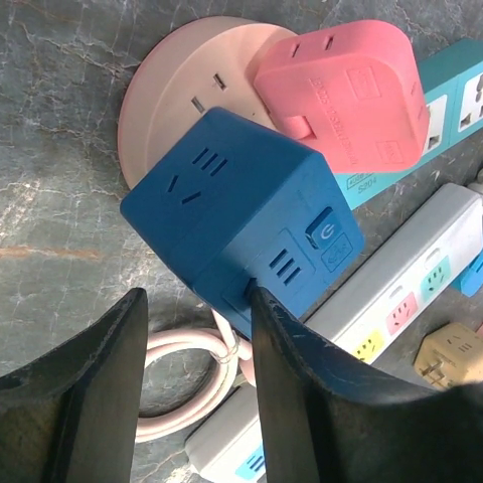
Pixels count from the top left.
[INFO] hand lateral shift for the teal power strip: Right by 15.4 centimeters.
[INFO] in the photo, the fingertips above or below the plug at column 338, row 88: Below.
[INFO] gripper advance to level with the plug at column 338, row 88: 6.1 centimeters.
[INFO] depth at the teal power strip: 25.6 centimeters.
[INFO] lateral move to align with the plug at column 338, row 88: Right by 5.1 centimeters.
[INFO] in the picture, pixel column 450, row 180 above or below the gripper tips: Above.
